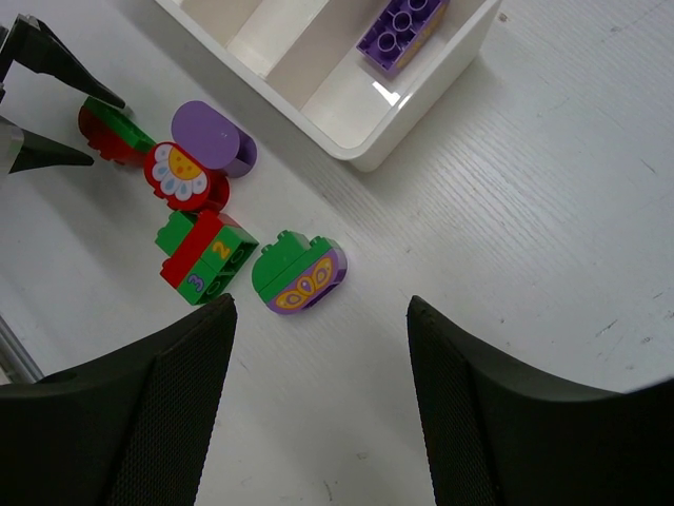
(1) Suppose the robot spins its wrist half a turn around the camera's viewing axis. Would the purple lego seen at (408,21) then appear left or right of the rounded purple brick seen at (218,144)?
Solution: left
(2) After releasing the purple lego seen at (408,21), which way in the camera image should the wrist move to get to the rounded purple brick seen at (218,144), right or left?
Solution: left
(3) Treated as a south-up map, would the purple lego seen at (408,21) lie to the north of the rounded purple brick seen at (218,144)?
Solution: no
